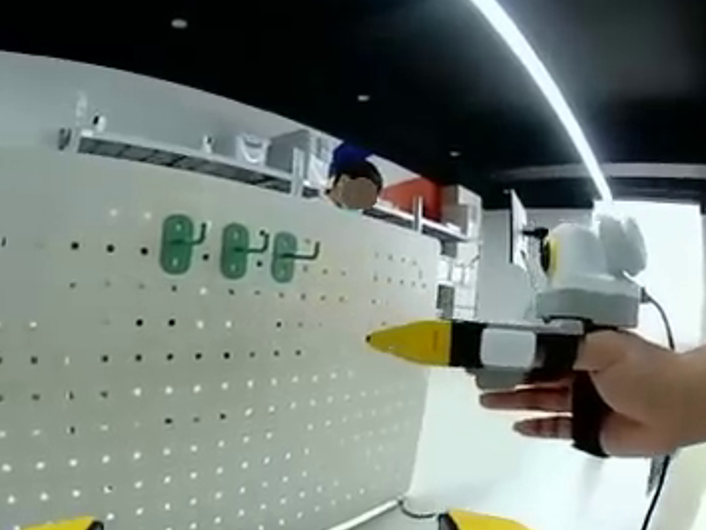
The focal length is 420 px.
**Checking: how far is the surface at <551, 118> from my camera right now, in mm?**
3597mm

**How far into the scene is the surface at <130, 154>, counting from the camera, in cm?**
220.3cm

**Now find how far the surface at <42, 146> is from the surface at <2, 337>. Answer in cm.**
263.1cm

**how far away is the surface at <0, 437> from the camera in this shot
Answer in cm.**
18.6cm

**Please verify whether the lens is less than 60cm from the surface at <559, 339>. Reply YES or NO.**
YES

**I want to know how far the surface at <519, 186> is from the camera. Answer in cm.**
521.0cm

